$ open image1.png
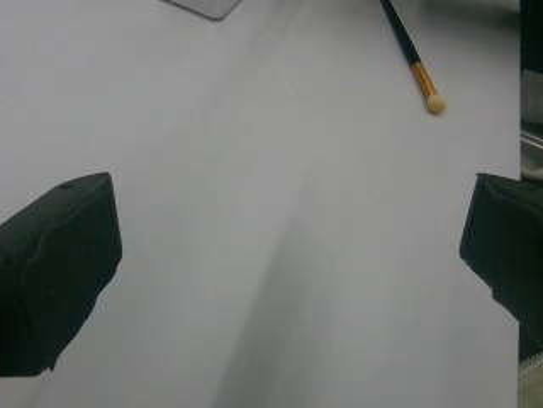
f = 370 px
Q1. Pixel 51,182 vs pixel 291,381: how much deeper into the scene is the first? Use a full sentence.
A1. In this image, pixel 51,182 is behind pixel 291,381 by roughly 3.0 cm.

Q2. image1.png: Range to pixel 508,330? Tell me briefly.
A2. The camera's distance to pixel 508,330 comes out to 18.7 cm.

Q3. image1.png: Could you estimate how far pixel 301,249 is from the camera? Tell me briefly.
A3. Pixel 301,249 sits 19.3 cm from the camera.

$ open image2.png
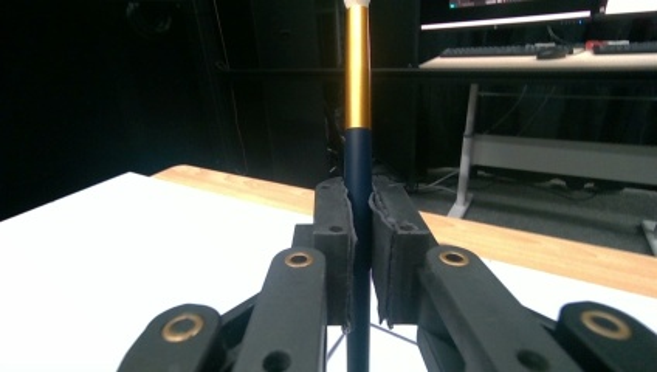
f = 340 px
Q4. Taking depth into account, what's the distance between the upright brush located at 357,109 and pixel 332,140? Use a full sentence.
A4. The 3D distance between the upright brush located at 357,109 and pixel 332,140 comes to 171.4 cm.

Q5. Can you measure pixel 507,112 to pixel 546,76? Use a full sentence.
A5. The real-world distance between pixel 507,112 and pixel 546,76 is approximately 80.6 cm.

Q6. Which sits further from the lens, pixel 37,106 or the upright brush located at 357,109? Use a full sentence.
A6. Of the upright brush located at 357,109 and pixel 37,106, the one farther from the camera is pixel 37,106.

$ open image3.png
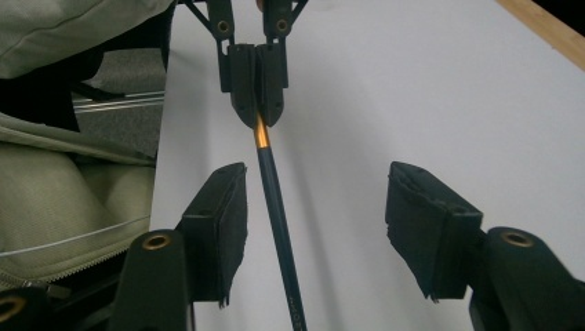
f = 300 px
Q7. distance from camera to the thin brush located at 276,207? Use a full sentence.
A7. The z-distance from the camera to the thin brush located at 276,207 is 13.4 cm.

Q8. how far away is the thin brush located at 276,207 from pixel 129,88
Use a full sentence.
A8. From pixel 129,88 to the thin brush located at 276,207 it is 150.4 cm.

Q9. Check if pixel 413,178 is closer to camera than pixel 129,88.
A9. Yes.

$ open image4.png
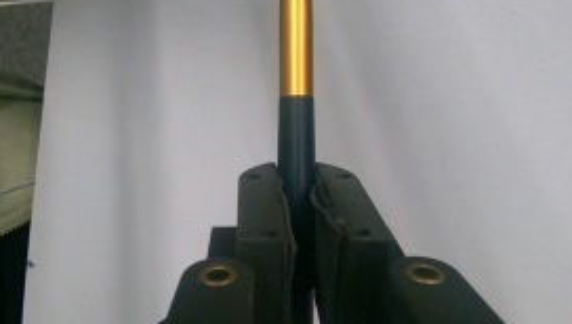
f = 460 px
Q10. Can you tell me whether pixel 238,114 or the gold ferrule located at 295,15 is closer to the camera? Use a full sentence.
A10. In the comparison between pixel 238,114 and the gold ferrule located at 295,15, the closer to the camera is the gold ferrule located at 295,15.

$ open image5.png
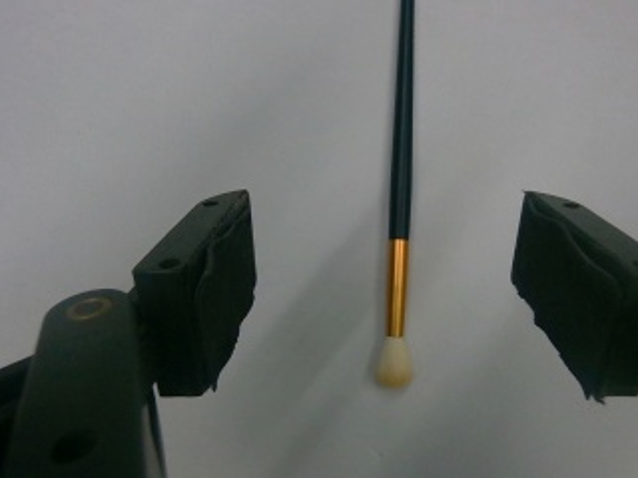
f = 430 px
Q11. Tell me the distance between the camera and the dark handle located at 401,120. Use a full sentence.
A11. The distance between the lens and the dark handle located at 401,120 is 16.4 cm.

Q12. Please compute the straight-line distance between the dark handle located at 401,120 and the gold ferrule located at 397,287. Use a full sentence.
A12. The gold ferrule located at 397,287 lies at a distance from the dark handle located at 401,120 of about 6.4 cm.

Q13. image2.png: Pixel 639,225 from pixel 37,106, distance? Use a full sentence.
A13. The direct distance between pixel 639,225 and pixel 37,106 works out to 225.7 cm.

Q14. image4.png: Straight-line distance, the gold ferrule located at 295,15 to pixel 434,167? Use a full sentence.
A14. The direct distance between the gold ferrule located at 295,15 and pixel 434,167 works out to 15.7 cm.

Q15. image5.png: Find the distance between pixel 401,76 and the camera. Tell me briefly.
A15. Pixel 401,76 is at a depth of 16.7 cm.

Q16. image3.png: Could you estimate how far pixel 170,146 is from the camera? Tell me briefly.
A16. Pixel 170,146 sits 28.0 cm from the camera.

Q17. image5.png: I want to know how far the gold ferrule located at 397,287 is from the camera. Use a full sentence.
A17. The distance between the lens and the gold ferrule located at 397,287 is 15.6 cm.

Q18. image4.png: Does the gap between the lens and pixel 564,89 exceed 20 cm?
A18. Yes.

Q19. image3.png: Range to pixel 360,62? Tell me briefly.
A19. Pixel 360,62 is at a depth of 36.4 cm.

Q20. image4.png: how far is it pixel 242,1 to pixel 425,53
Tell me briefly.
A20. The estimated distance from pixel 425,53 to pixel 242,1 is 11.4 cm.

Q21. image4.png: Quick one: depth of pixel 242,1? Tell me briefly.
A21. The range from the camera to pixel 242,1 is 28.2 cm.

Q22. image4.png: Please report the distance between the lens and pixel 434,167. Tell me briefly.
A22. Pixel 434,167 has a depth from the camera of 23.3 cm.

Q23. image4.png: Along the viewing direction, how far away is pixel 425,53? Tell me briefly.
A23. The camera is separated from pixel 425,53 by 27.1 cm.

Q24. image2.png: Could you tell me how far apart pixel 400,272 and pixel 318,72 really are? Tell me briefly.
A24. From pixel 400,272 to pixel 318,72 it is 114.2 cm.

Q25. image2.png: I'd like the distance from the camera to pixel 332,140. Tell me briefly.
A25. Pixel 332,140 is at a depth of 179.9 cm.

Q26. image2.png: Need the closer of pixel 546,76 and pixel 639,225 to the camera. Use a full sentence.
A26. Between pixel 546,76 and pixel 639,225, the one more in the foreground is pixel 546,76.

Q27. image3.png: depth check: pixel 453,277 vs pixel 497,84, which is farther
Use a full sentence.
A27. Of pixel 453,277 and pixel 497,84, the camera is farther from pixel 497,84.

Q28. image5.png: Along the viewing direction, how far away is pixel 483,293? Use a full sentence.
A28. From where the picture was taken, pixel 483,293 is about 15.8 cm away.

